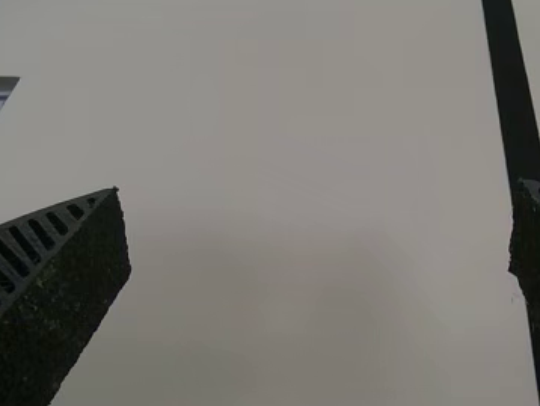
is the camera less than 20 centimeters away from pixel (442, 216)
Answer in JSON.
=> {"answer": false}
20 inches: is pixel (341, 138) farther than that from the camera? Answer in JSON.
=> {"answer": false}
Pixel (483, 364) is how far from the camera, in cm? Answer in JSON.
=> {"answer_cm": 27}
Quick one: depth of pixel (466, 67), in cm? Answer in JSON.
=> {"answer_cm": 40}
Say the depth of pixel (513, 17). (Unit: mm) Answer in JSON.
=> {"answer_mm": 432}
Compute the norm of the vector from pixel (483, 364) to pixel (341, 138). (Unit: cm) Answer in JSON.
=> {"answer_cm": 17}
